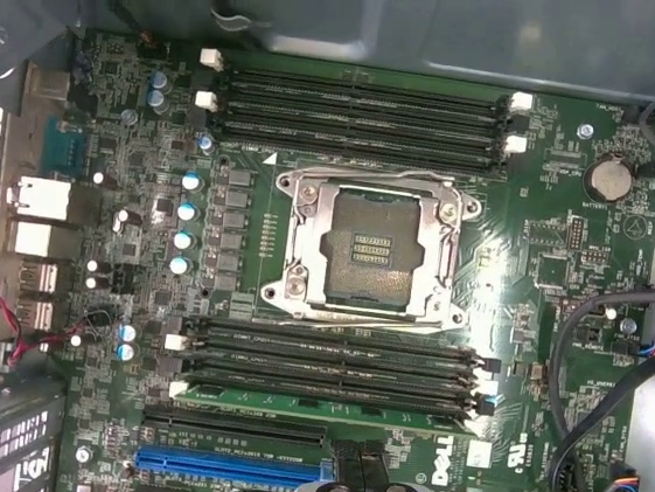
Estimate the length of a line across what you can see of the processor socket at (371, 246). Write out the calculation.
Physical size ~ 8.3 cm
Edges: (288, 239), (457, 254)
Size in the image = sqrt((457 - 288)**2 + (254 - 239)**2) = 170 px
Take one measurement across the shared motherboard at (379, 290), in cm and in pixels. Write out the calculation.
Physical size ~ 28.7 cm
Edges: (68, 296), (634, 286)
Size in the image = sqrt((634 - 68)**2 + (296 - 286)**2) = 566 px
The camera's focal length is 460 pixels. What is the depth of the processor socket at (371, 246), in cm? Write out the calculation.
Depth = focal length * physical size / size in the image = 460 * 8.3 / 170 = 22.5 cm
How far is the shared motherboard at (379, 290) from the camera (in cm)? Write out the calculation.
Depth = focal length * physical size / size in the image = 460 * 28.7 / 566 = 23.3 cm
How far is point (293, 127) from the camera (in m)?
0.229
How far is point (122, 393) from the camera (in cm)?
23.1
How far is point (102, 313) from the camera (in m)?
0.225
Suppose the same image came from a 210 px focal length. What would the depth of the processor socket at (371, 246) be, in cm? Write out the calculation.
Depth = focal length * physical size / size in the image = 210 * 8.3 / 170 = 10.3 cm
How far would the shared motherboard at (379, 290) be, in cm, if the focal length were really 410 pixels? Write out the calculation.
Depth = focal length * physical size / size in the image = 410 * 28.7 / 566 = 20.8 cm
